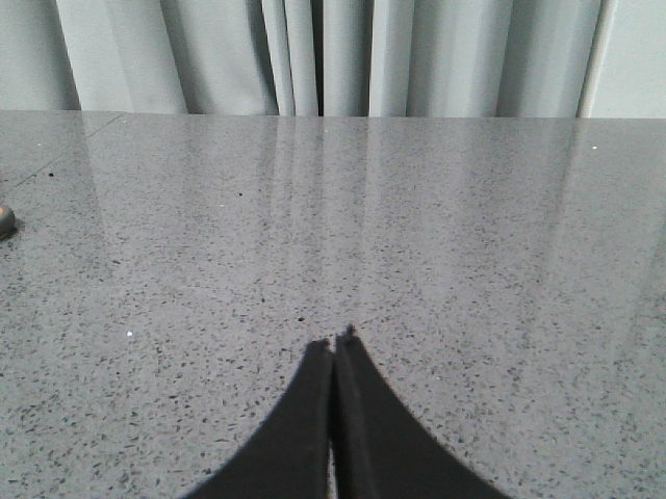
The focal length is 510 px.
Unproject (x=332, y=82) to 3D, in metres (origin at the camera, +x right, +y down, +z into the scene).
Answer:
(-0.006, -0.199, 0.650)

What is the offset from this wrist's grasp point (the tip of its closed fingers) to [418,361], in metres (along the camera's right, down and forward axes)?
(0.037, 0.024, 0.116)

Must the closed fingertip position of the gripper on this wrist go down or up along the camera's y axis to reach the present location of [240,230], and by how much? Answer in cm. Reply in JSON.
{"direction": "up", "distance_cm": 3.8}

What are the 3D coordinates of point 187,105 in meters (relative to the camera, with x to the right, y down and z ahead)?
(-0.194, -0.173, 0.665)

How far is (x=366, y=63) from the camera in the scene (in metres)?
0.649

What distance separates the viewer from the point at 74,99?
65.8 centimetres

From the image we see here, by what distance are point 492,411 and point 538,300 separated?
0.092 meters

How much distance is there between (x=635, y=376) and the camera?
22.7 cm

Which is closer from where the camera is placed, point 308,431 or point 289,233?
point 308,431

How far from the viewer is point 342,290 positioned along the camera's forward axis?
0.931ft

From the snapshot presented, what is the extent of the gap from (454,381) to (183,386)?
11.6 cm

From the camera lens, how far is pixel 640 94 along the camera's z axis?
0.622m

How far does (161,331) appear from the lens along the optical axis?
250 millimetres

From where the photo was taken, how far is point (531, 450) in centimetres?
19.1

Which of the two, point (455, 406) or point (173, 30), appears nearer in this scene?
point (455, 406)

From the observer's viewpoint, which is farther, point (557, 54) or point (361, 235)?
point (557, 54)

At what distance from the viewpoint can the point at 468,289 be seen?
0.287 meters

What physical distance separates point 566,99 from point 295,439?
2.205 ft

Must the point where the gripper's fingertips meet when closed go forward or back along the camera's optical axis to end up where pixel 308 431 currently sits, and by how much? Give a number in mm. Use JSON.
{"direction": "back", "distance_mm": 41}

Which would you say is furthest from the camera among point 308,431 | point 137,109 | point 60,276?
point 137,109

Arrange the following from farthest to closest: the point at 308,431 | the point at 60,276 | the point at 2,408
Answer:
the point at 60,276, the point at 2,408, the point at 308,431

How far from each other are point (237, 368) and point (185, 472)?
0.175 feet

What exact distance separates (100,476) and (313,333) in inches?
4.20

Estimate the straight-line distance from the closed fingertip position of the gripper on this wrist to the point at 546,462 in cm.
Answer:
11.4

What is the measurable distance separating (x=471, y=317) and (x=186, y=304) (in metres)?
0.149

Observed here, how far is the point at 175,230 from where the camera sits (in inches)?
13.73

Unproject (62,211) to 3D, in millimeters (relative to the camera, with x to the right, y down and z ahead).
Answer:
(-199, -20, 373)
